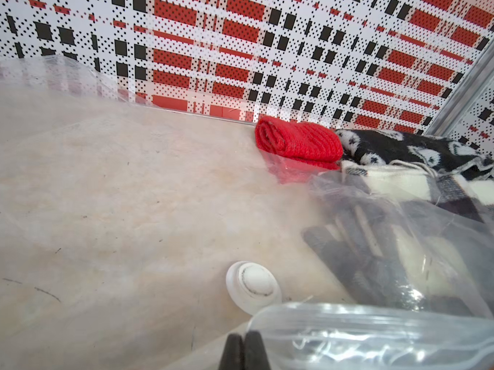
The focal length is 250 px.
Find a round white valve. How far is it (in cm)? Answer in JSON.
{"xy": [253, 287], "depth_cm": 23.0}
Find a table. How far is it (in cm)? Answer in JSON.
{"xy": [78, 217], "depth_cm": 23.8}
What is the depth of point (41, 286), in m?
0.186
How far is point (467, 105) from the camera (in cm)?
60.2
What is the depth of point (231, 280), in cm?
23.0
